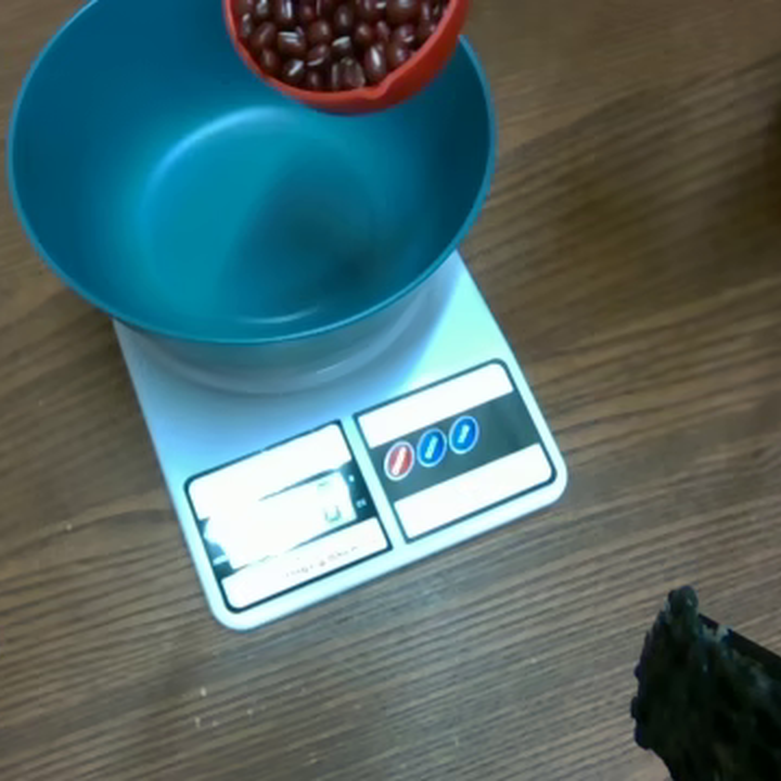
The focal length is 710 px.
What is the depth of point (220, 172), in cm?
30.7
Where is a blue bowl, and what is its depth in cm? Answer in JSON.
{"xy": [241, 215], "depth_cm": 30.0}
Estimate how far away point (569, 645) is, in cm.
27.6
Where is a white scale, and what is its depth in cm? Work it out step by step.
Position in the image: (339, 476)
Edges: (168, 483), (516, 363)
Span in the image = √((516 - 168)² + (483 - 363)²) = 368 px
Physical span ≈ 15.1 cm
Distance from the camera = focal length · physical span / span in the image = 710 · 15.1 / 368 = 29.1 cm
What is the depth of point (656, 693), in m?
0.094
